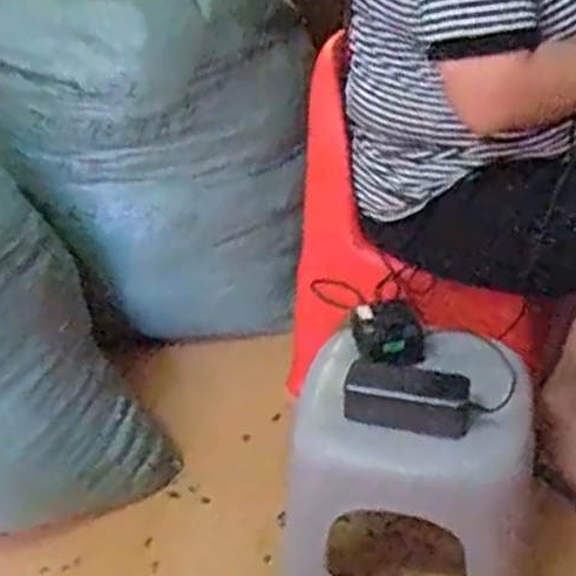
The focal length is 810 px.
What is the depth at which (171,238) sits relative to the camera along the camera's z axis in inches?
57.80

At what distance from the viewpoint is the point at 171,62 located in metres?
1.311

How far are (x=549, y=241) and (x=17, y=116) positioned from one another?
0.904 meters

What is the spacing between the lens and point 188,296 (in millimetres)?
1528

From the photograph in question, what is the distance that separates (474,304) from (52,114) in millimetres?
755

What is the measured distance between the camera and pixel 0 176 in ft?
4.567

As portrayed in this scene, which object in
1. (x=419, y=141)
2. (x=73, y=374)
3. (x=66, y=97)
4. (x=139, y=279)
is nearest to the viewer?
(x=419, y=141)

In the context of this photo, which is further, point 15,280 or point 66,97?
point 66,97

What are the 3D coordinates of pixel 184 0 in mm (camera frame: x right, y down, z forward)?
(-161, -447, 1270)

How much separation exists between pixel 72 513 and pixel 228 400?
0.339 metres

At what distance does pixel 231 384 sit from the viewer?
1.435m

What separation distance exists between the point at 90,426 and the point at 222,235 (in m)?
0.470

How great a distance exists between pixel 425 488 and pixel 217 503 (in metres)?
0.429

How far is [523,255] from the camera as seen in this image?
3.801 feet

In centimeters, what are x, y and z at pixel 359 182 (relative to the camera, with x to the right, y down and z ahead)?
(10.0, -14.8, 115.4)

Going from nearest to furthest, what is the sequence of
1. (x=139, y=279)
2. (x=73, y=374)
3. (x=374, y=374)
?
1. (x=374, y=374)
2. (x=73, y=374)
3. (x=139, y=279)

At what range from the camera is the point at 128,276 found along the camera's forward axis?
1.496 metres

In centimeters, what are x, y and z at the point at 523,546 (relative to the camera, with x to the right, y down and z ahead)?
(32.5, 35.7, 113.6)

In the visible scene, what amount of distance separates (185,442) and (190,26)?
0.681 meters

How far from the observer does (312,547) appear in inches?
37.42

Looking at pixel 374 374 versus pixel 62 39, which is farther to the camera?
pixel 62 39

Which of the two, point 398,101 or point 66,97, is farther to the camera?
point 66,97

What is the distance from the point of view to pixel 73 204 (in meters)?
1.421
